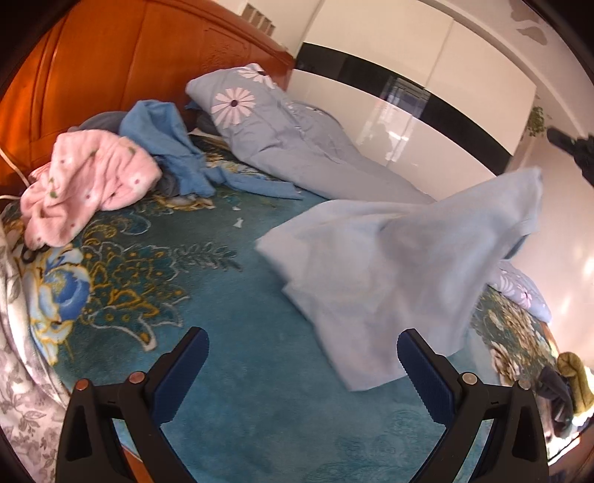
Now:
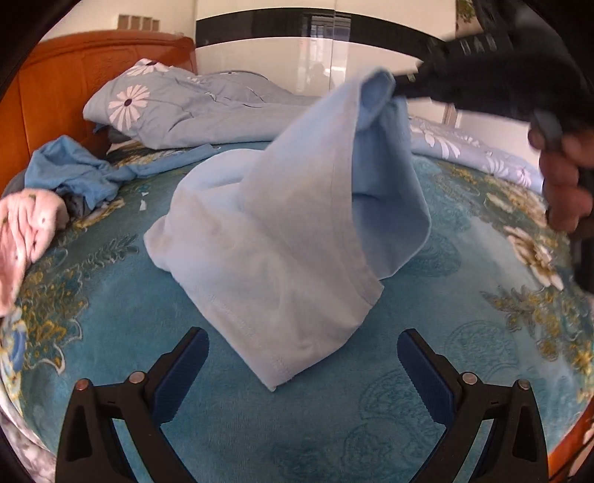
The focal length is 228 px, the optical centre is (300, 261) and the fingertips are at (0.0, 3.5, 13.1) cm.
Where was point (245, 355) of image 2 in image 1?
[343, 369]
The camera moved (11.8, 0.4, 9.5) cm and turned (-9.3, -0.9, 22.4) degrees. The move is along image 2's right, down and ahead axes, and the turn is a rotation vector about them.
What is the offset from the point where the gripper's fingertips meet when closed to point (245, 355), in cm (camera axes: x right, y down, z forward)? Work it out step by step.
In image 1: (343, 369)
Lens distortion: too large to triangulate
Depth: about 14.5 cm
Right of the camera: about -3.8 cm
Down from the camera: about 6.4 cm
From the fingertips = (right, down, depth) - fingertips = (-3.8, 6.4, 14.5) - (0.0, 3.5, 13.1) = (-3.8, 2.9, 1.4) cm
Between the fingers? no
